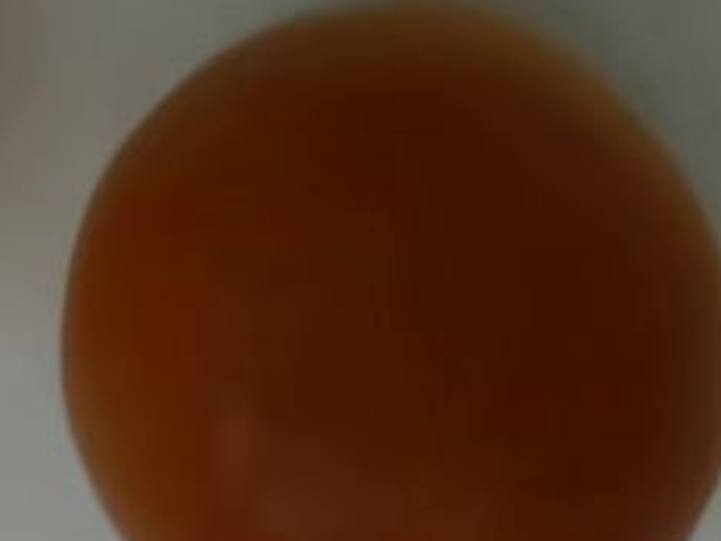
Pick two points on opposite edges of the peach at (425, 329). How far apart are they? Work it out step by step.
True size ≈ 6.7 cm
Endpoints: (123, 531), (673, 164)
Size in the image = sqrt((673 - 123)^2 + (531 - 164)^2) = 661 px
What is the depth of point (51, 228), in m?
0.212
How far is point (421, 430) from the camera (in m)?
0.160
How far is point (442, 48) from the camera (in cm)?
18.1
